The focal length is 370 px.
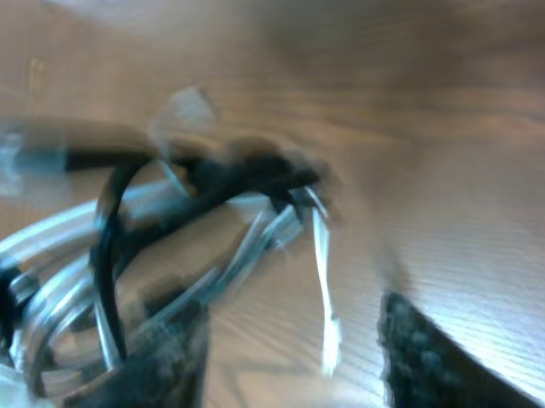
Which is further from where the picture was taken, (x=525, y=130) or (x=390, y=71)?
(x=390, y=71)

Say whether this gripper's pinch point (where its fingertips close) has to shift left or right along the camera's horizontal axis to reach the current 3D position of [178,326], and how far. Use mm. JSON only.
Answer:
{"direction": "left", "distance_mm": 24}

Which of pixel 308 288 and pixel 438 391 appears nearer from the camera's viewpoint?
pixel 438 391

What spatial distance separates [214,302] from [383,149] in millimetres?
228

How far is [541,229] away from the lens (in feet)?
0.624

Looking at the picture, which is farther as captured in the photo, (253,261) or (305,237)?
(253,261)

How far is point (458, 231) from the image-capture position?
219 millimetres

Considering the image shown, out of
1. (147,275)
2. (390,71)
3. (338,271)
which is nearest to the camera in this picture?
(390,71)

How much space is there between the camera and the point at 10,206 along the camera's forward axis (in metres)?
0.809

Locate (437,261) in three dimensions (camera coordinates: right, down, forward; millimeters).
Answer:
(103, 36, 226)

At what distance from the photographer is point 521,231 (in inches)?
7.72

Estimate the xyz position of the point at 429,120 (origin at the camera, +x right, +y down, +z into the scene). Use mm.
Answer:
(101, -54, 232)

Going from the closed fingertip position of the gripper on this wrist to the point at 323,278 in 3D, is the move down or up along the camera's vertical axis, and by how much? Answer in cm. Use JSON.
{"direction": "down", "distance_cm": 2.3}

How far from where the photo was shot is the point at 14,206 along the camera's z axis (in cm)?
81.4

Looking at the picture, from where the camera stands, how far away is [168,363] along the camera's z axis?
7.5 cm

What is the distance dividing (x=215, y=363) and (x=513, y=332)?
0.273m

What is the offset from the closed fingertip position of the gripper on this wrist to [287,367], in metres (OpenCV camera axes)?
(0.010, 0.102, 0.211)

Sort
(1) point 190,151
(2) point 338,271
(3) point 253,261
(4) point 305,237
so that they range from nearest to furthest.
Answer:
(2) point 338,271
(4) point 305,237
(3) point 253,261
(1) point 190,151

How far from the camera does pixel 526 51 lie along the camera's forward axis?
0.646ft

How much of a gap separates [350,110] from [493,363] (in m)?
0.188

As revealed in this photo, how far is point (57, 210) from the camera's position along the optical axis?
2.248ft

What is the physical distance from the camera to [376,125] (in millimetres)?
258

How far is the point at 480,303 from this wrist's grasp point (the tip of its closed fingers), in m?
0.166

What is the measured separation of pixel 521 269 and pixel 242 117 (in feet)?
0.851

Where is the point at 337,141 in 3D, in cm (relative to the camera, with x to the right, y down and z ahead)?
(5.0, -4.8, 28.0)

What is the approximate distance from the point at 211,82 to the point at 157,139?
0.118 m

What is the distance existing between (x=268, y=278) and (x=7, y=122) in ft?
2.517
